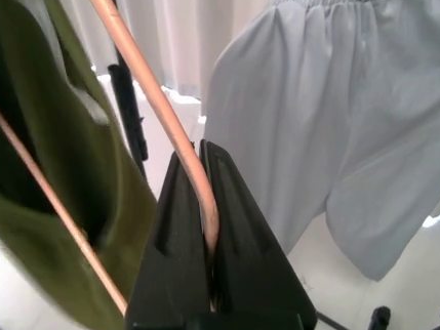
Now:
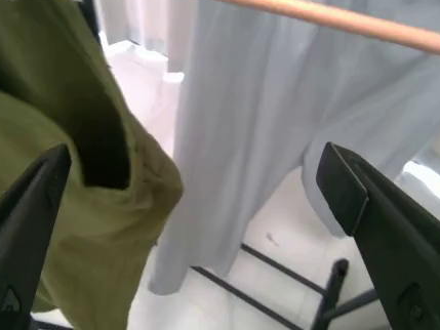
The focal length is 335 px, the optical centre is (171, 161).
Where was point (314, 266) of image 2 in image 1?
[351, 313]
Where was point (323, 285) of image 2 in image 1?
out of view
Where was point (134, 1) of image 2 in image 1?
[169, 52]
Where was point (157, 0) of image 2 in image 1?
[189, 50]
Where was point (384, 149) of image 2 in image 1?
[408, 194]
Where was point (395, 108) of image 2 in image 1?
[413, 156]
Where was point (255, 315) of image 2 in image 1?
out of view
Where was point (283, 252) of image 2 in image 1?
[318, 297]
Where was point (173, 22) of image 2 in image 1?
[205, 69]
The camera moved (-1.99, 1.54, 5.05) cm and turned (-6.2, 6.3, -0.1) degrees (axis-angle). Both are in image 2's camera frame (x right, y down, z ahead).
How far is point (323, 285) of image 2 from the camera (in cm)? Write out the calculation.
Same point in image 1: out of view, so can't triangulate
Depth ≈ 99.1 cm
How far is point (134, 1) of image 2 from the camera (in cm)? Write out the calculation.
Same point in image 1: (169, 52)
Lens distortion: small
Corrected for the turn = (169, 52) rotated by (6.2, -6.3, 0.1) degrees = (131, 9)
Disparity in y = 9 - 1 = 8 px, too small to triangulate
Depth ≈ 150.1 cm
